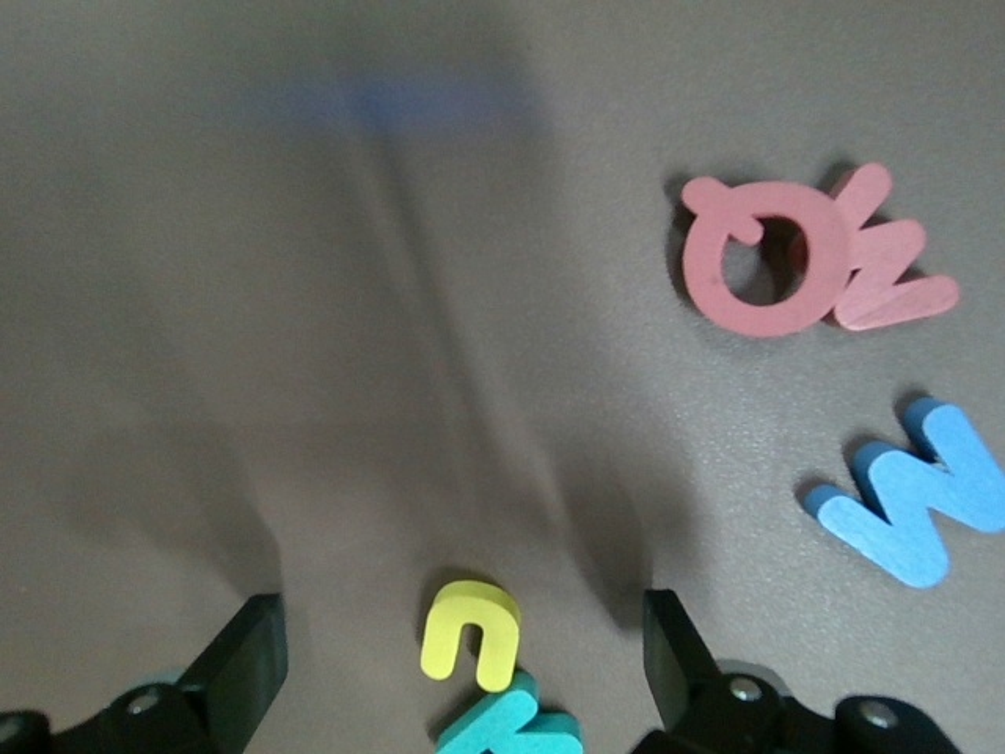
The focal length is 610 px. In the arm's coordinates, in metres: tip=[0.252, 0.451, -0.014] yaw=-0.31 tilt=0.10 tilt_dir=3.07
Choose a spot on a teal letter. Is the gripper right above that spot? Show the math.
Teal letter: at (512, 723)
Where the gripper would land: (465, 600)
Gap right in the picture ≈ 0.014 m
Gap up in the picture ≈ -0.024 m
Picture right, in the arm's axes = (cos(yaw), sin(yaw)) = (cos(-0.31), sin(-0.31)) = (0.952, -0.305)
Picture up, in the arm's axes = (-sin(yaw), cos(yaw)) = (0.305, 0.952)
Move = gap right × picture right + gap up × picture up = 0.014 × (0.952, -0.305) + (-0.024) × (0.305, 0.952) = (0.006, -0.027) m
New position = tip + move = (0.252, 0.451) + (0.006, -0.027) = (0.258, 0.424) m
Length of the move = √(0.006² + (-0.027)²) = 0.028 m
Lined up (within 0.02 m)? 0.028 ≥ 0.02, so no
